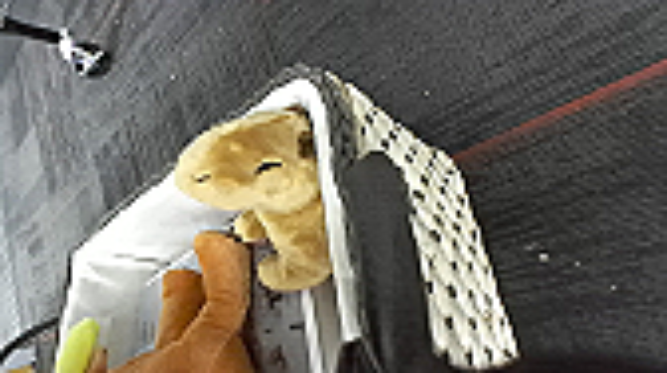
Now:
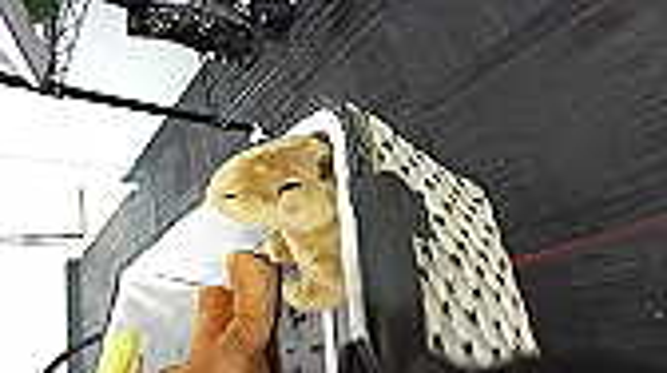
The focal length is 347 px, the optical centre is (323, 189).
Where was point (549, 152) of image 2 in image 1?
[413, 29]
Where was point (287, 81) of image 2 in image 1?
out of view
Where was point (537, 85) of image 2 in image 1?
out of view
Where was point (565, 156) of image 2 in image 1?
[433, 32]
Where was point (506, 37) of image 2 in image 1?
out of view
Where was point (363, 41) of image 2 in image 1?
out of view
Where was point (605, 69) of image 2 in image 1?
out of view
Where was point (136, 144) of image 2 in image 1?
out of view
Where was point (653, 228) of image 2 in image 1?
[542, 129]
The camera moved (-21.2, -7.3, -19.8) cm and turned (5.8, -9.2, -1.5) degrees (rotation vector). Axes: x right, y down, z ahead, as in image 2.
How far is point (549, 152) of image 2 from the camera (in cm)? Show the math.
Same point in image 1: (413, 29)
Lens distortion: small
Corrected for the turn = (413, 29) rotated by (-5.8, 9.2, 1.5) degrees = (474, 65)
Parallax in y = 65 - 152 = -87 px
Pixels from centre = 65 - 189 = -124 px
Depth = (focal length * move down - pixels from centre * move ahead) / parallax = (347 * (-7.3) - (-124) * (-19.8)) / (-87) = (-2533.1 - 2455.2) / (-87) = -4988.3 / (-87) = 57.3 cm
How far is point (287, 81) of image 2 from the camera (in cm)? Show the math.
Same point in image 1: out of view, so can't triangulate
Depth ~ 107.6 cm
